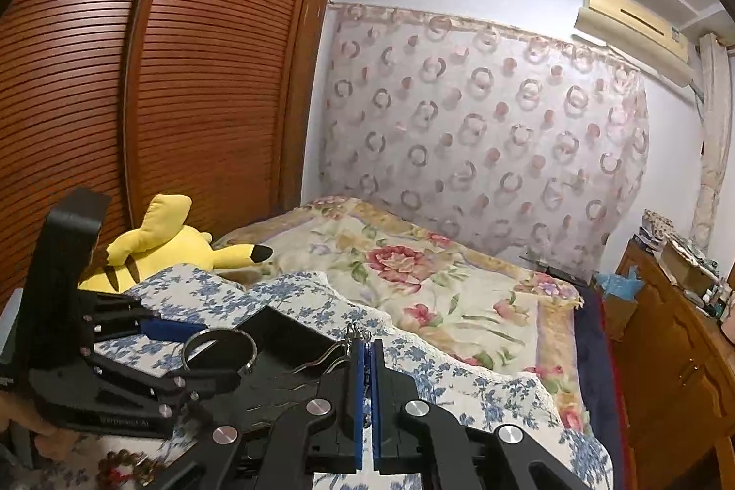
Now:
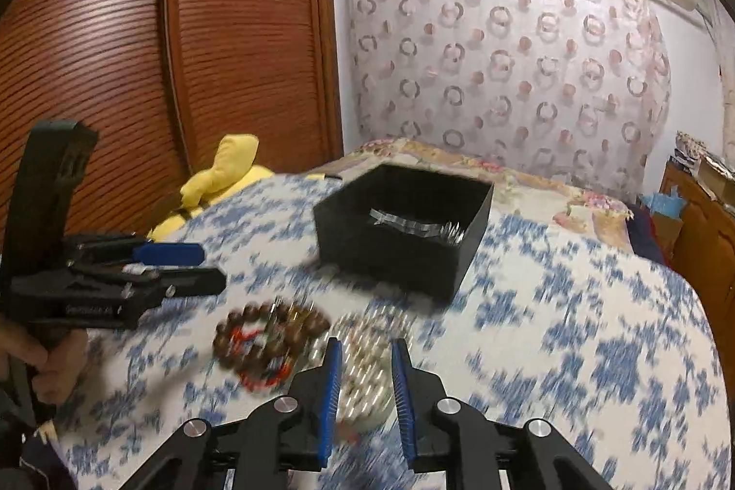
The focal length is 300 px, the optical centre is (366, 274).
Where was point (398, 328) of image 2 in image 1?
out of view
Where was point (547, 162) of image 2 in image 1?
[503, 233]
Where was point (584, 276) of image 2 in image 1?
hidden
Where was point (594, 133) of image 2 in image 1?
[557, 207]
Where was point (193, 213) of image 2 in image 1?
[118, 273]
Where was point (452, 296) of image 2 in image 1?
out of view
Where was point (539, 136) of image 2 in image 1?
[500, 206]
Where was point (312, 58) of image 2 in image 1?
[276, 103]
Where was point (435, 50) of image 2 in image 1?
[408, 105]
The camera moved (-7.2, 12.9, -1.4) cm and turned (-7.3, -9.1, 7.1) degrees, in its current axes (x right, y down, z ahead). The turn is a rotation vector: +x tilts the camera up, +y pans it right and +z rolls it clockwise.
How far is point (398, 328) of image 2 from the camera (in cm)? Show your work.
Same point in image 1: out of view, so can't triangulate
Estimated depth ≈ 21.1 cm
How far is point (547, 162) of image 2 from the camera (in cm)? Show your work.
Same point in image 1: (503, 233)
Lens distortion: too large to triangulate
Estimated depth ≈ 165.5 cm
